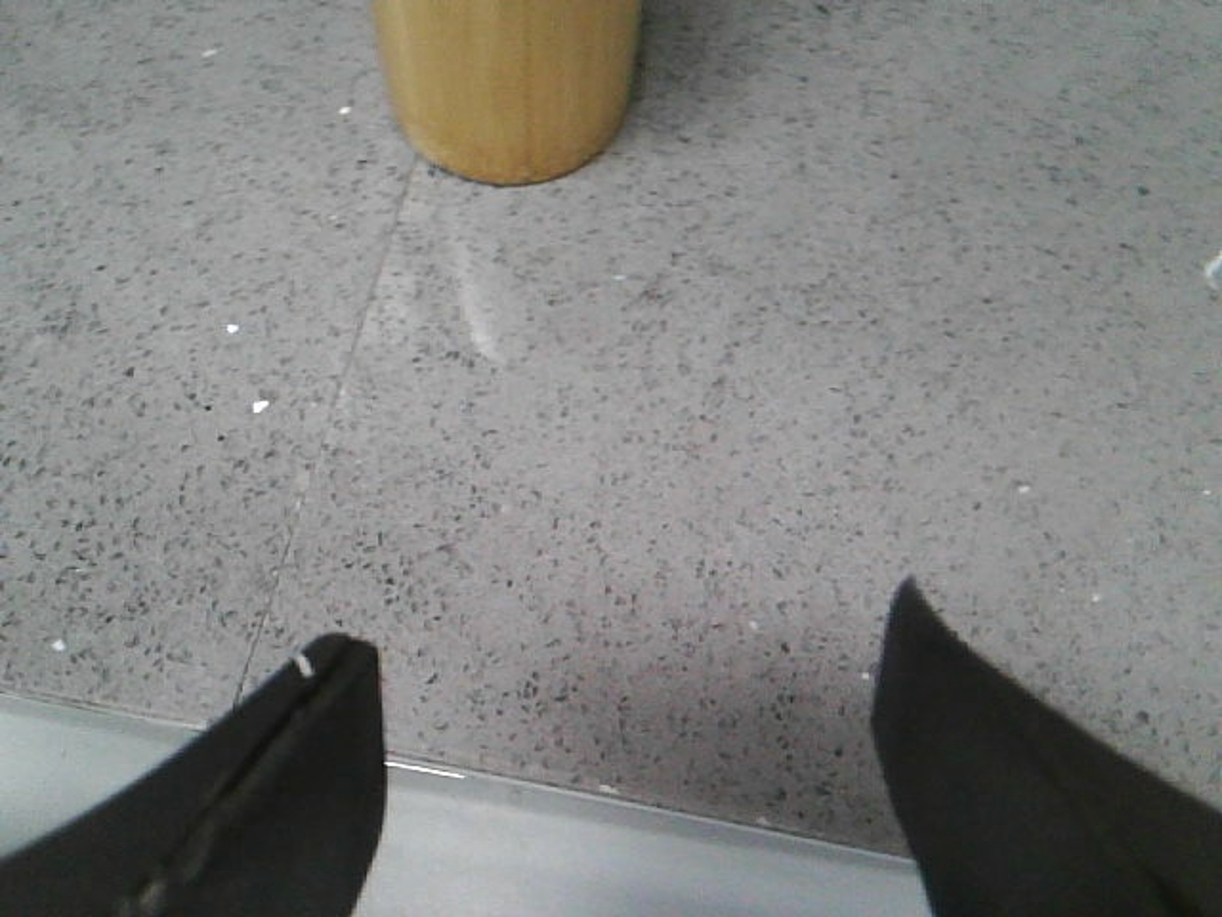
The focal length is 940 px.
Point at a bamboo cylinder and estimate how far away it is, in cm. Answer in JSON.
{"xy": [506, 86], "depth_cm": 26.5}
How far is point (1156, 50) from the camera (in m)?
0.34
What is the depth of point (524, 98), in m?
0.27
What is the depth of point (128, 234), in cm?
29.2
